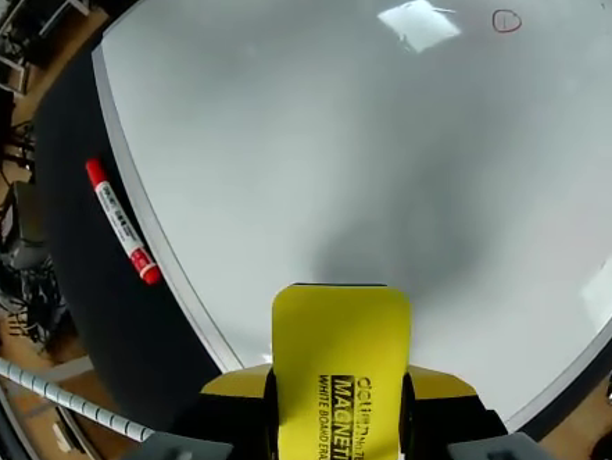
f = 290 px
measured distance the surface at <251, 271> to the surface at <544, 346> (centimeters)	21.3
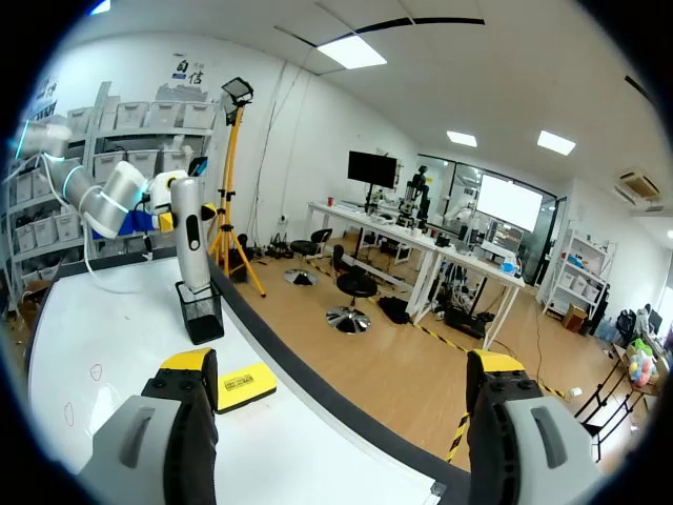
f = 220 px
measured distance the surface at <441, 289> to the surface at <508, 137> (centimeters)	298.9
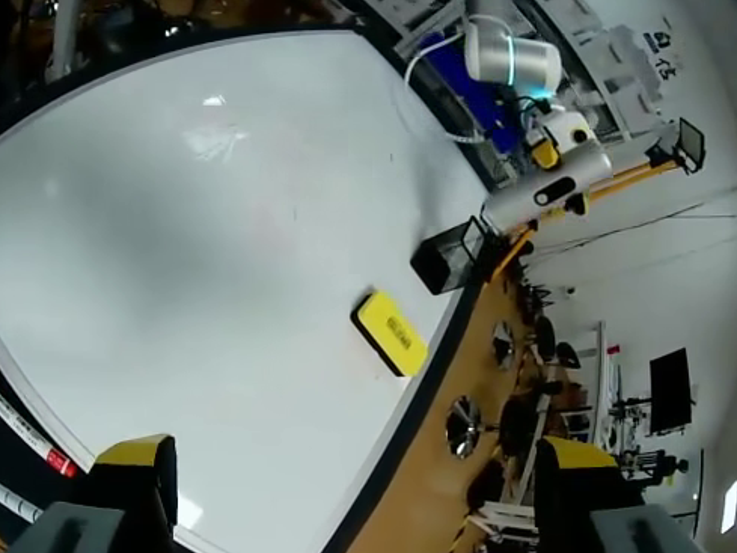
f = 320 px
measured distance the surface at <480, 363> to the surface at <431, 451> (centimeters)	71.1
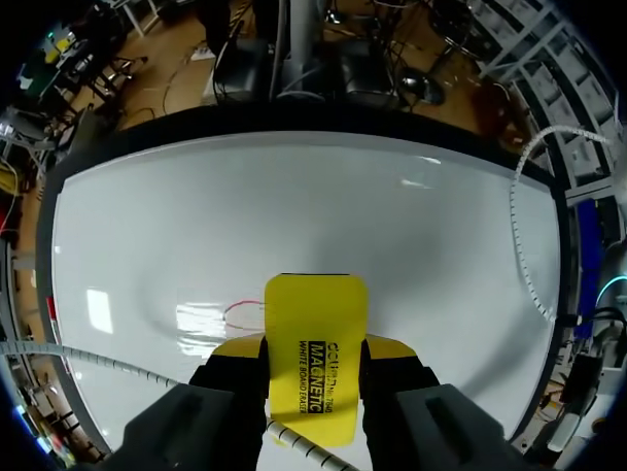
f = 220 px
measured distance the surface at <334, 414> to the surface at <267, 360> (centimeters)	4.3
